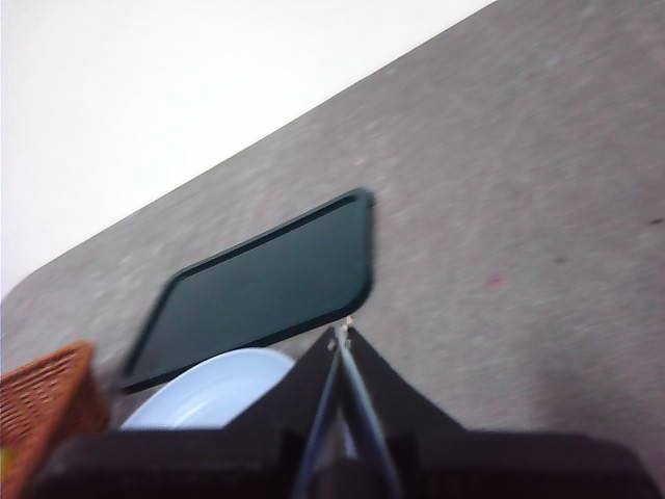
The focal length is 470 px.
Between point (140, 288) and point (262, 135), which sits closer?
point (140, 288)

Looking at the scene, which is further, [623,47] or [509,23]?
[509,23]

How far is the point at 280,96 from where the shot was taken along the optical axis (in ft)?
2.443

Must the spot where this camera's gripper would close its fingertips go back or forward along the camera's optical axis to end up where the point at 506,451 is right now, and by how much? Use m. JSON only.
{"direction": "back", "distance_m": 0.068}

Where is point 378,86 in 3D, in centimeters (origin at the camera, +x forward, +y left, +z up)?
(65.8, -5.3, 22.6)

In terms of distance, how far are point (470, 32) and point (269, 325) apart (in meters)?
0.480

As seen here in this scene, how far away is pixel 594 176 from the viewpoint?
0.998 ft

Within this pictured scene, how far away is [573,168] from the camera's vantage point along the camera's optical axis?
0.320m

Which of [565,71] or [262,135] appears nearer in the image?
[565,71]

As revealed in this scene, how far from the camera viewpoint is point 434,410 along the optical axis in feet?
0.283

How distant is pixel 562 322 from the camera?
0.794 ft

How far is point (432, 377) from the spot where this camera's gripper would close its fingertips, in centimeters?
15.3

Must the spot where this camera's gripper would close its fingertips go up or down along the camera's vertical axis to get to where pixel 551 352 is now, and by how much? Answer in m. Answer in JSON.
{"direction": "down", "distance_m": 0.022}

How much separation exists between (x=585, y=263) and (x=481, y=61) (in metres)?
0.348

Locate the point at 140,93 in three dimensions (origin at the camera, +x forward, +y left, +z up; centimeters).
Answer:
(74.9, 31.8, 24.7)

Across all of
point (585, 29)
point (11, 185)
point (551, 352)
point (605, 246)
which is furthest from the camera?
point (11, 185)

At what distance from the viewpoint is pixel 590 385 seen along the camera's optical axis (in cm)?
21.2

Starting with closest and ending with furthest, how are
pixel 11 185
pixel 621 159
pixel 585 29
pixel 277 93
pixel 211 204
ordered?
pixel 621 159 < pixel 585 29 < pixel 211 204 < pixel 277 93 < pixel 11 185

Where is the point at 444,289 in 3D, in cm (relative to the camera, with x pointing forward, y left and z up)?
(30.5, -6.7, -2.7)

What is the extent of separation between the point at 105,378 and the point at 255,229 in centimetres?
21.2

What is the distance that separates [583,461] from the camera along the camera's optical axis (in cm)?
5.4

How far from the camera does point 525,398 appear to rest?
22.4 centimetres

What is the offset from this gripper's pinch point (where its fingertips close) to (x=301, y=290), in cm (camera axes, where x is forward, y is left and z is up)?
(25.8, 3.3, -0.5)

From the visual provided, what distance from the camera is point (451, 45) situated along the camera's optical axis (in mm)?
624

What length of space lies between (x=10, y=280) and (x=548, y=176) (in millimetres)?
1075

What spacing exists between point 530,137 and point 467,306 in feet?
0.555

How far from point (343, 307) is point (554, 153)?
0.190 metres
